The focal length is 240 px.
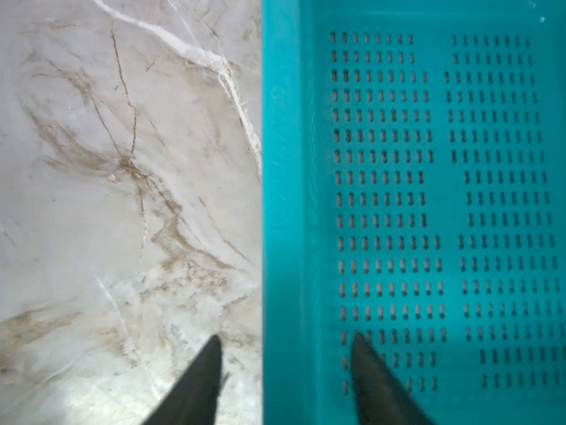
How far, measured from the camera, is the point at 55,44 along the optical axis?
0.183 meters

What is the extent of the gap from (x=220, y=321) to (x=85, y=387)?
3.81 inches

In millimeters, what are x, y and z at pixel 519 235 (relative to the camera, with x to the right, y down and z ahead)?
(178, 16, 176)

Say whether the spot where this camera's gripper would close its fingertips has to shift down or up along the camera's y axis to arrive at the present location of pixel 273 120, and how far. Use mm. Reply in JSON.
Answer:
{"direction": "up", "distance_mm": 75}

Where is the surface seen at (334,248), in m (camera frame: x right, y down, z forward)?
(0.037, 0.024, 0.171)

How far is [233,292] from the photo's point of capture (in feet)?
0.556

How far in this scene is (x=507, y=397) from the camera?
0.541ft

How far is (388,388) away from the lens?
0.216 ft

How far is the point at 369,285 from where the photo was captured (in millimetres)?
169

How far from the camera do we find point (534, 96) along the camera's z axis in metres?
0.187

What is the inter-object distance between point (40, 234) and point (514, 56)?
38.2cm

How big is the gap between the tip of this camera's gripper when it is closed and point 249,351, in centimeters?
8.5

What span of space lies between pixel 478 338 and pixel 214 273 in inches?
7.61

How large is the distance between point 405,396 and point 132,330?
0.172 meters

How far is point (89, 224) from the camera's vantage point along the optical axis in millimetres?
171

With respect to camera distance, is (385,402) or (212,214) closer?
(385,402)

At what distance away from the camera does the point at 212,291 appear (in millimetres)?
169

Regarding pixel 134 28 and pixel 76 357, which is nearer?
pixel 76 357

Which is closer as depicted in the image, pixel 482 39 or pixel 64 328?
pixel 64 328

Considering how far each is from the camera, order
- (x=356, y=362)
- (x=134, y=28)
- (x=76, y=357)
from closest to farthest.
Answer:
(x=356, y=362)
(x=76, y=357)
(x=134, y=28)

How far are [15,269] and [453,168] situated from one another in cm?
32.2

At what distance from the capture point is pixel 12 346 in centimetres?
16.3

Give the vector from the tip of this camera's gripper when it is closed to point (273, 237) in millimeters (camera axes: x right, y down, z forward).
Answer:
(-3, -43, -26)

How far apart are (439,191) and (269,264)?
16.6 centimetres

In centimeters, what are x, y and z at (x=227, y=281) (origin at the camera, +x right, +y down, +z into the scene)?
(-3.9, 4.6, 17.0)

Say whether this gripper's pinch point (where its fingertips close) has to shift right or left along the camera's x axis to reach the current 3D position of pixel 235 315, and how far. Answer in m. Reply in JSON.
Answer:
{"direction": "left", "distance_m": 0.034}

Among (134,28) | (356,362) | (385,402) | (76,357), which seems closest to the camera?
(385,402)
